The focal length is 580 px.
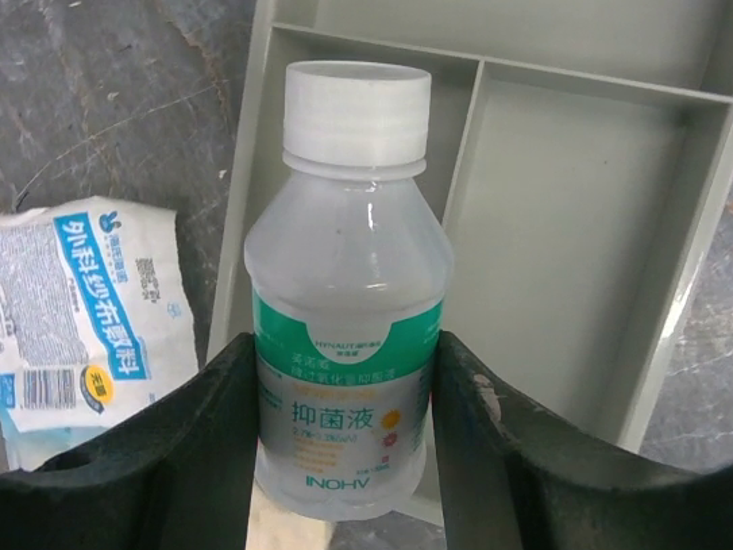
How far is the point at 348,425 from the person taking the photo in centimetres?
12.5

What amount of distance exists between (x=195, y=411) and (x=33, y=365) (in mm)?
198

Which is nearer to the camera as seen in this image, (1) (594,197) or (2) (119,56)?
(1) (594,197)

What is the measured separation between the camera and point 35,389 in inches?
9.88

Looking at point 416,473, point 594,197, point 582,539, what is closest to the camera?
point 582,539

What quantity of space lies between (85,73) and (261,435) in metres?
0.180

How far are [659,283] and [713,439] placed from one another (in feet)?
0.229

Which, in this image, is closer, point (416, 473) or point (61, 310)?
point (416, 473)

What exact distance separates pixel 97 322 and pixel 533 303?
0.562 ft

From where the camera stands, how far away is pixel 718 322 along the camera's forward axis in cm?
19.4

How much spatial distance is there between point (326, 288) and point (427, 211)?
0.092 ft

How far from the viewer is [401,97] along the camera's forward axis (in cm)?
10.8

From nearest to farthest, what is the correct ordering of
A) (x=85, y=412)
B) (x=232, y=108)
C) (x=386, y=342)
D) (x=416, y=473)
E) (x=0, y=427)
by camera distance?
1. (x=386, y=342)
2. (x=416, y=473)
3. (x=232, y=108)
4. (x=85, y=412)
5. (x=0, y=427)

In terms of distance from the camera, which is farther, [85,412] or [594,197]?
[85,412]

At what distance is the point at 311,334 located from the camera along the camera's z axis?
11.7 centimetres

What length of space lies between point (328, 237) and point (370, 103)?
27 millimetres

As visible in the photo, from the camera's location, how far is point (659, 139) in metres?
0.186

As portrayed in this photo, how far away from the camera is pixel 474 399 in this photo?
0.098 m

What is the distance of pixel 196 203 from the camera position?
0.235 metres

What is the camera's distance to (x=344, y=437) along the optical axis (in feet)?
0.416

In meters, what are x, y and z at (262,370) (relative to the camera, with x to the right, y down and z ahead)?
(-0.024, 0.022, 0.132)

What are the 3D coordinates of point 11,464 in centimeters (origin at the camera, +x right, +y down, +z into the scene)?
(-17.6, 9.4, 28.4)

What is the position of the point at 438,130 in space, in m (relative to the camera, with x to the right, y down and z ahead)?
(0.025, -0.050, 0.203)
